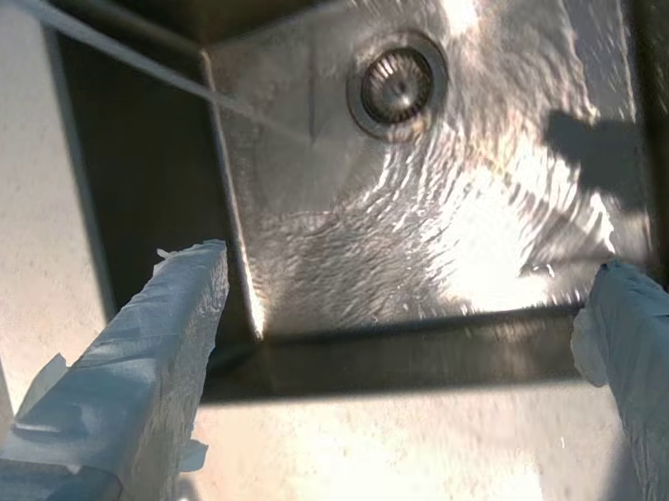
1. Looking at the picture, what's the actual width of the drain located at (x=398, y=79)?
0.115 m
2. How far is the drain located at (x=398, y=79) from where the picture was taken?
0.596 m
